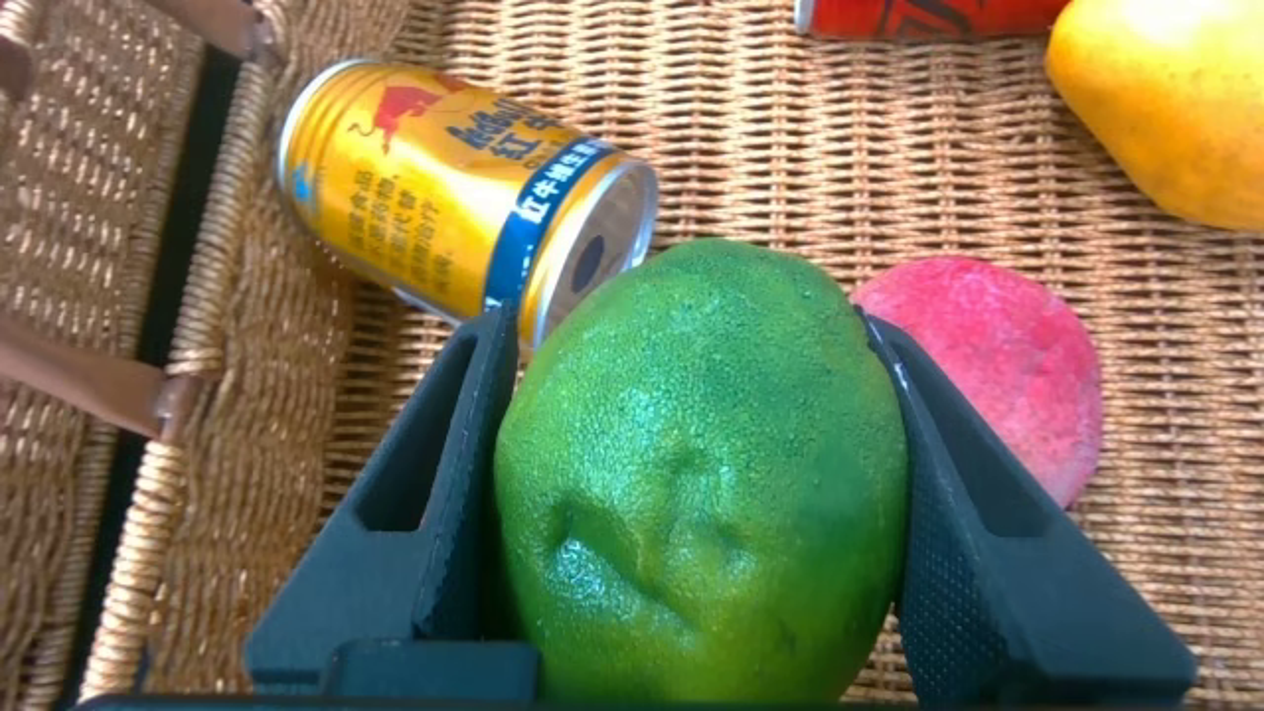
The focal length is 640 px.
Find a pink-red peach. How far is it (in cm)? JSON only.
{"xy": [988, 366], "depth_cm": 12.7}
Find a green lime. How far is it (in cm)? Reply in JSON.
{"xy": [702, 474], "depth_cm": 8.1}
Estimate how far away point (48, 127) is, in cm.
21.0
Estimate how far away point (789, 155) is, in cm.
22.3
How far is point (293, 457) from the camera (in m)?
0.19
